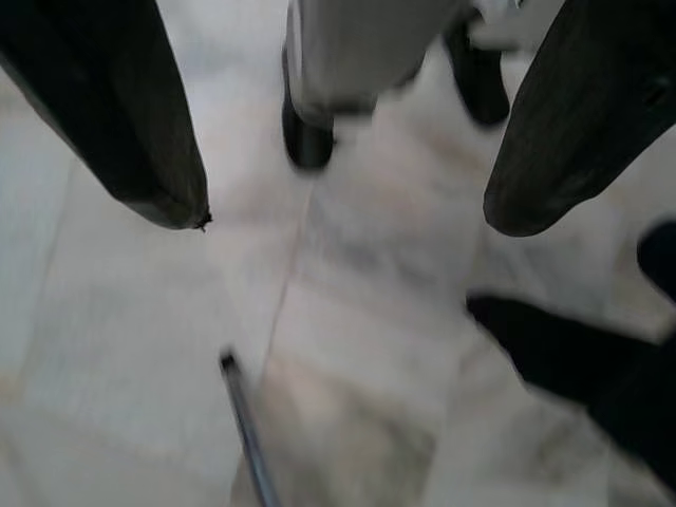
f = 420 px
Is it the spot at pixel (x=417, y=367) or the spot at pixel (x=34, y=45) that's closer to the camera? Weighing the spot at pixel (x=417, y=367) against the spot at pixel (x=34, y=45) for camera distance, the nearer is the spot at pixel (x=34, y=45).
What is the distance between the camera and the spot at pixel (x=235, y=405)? The spot at pixel (x=235, y=405) has a depth from the camera of 0.525 meters.
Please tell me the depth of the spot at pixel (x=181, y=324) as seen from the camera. The distance between the lens and the spot at pixel (x=181, y=324) is 0.623 meters.
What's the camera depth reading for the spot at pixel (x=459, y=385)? Along the camera's viewing axis, the spot at pixel (x=459, y=385) is 0.708 meters out.
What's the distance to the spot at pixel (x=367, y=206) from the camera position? The camera is separated from the spot at pixel (x=367, y=206) by 0.647 meters.
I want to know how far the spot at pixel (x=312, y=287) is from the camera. The distance from the camera to the spot at pixel (x=312, y=287) is 0.644 meters.
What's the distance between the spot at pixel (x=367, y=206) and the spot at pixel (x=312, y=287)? The distance from the spot at pixel (x=367, y=206) to the spot at pixel (x=312, y=287) is 0.151 meters.
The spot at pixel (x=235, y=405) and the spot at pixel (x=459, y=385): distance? Straight-line distance, the spot at pixel (x=235, y=405) to the spot at pixel (x=459, y=385): 0.383 meters.
